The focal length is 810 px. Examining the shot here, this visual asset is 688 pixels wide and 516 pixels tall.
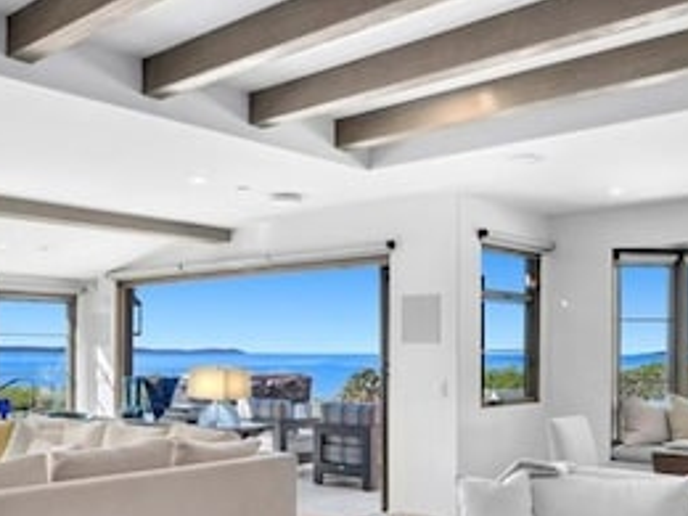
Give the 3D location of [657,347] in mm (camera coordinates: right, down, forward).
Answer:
(2618, 770, 6718)

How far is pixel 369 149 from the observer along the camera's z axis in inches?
210

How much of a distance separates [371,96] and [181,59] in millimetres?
911

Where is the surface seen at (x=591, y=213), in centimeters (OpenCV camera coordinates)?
(204, -35, 677)

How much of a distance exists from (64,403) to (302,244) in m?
4.35

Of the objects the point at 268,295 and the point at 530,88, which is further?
the point at 268,295

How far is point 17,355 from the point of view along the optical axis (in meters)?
9.24

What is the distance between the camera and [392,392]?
624 cm

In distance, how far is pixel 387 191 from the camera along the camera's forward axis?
19.9ft

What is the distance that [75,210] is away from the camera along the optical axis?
6702 millimetres

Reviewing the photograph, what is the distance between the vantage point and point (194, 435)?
18.3 feet

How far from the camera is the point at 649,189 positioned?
5.86 m

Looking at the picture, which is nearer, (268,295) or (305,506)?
(305,506)

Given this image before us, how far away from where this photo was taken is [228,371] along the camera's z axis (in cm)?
723

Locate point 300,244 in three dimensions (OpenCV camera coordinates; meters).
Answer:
(-0.38, -0.09, 7.09)

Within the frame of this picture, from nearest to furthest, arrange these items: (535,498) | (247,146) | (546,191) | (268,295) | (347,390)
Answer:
(535,498) < (247,146) < (546,191) < (347,390) < (268,295)

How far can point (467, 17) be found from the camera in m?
3.55

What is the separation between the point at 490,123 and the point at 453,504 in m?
2.75

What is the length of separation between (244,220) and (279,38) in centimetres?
416

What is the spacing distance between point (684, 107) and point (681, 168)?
1284 mm

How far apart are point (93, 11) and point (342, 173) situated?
2.51 m

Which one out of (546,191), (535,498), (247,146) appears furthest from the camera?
(546,191)

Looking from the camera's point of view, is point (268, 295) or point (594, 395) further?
point (268, 295)
